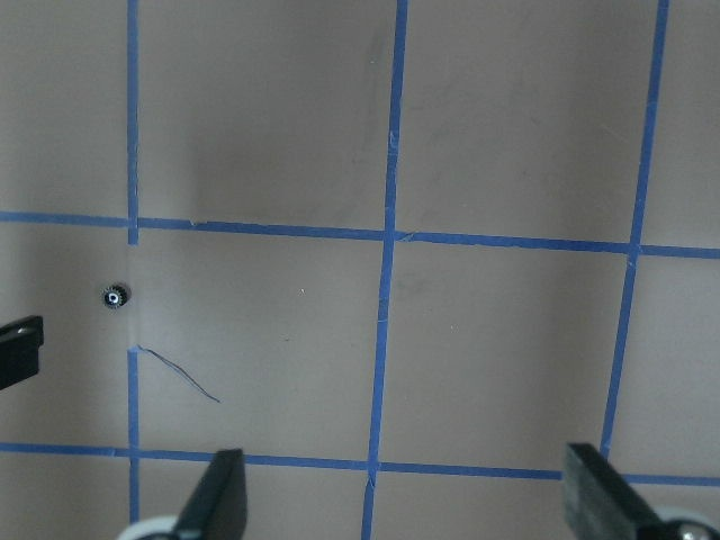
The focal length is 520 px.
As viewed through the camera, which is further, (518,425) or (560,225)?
(518,425)

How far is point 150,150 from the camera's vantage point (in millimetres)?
489

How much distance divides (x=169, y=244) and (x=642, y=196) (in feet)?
1.49

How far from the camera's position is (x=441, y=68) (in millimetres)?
478

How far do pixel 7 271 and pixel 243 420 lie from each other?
10.72 inches

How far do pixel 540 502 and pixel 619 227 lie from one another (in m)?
0.29

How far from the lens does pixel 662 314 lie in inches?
20.34

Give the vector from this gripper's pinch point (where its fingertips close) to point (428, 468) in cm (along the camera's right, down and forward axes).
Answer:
(5.6, 14.8, 38.2)

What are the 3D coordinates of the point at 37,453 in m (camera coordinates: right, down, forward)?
(-0.336, 0.191, 0.539)

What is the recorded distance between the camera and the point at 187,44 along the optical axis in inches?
18.64

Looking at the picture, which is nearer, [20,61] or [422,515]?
[20,61]

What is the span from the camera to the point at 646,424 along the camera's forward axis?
0.54m

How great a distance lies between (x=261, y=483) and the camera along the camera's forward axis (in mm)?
545

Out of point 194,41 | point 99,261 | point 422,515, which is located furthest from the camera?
point 422,515

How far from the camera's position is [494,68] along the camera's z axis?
18.82 inches

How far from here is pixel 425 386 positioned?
52.8cm

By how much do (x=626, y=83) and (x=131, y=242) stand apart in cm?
48.8

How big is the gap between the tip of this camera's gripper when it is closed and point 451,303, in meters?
0.36

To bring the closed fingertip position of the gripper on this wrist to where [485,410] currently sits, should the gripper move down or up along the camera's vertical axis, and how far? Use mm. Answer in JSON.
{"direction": "down", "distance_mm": 85}

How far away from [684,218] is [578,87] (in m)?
0.16

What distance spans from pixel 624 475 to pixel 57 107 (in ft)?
2.19

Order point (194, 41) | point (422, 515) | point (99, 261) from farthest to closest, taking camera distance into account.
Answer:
1. point (422, 515)
2. point (99, 261)
3. point (194, 41)

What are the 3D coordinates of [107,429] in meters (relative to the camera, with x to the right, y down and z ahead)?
(-0.261, 0.163, 0.534)

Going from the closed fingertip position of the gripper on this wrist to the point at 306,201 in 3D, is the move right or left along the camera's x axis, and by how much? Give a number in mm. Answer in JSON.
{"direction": "left", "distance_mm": 65}

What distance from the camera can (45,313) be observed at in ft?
1.69

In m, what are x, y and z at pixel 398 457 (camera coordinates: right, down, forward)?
(0.038, 0.194, 0.541)
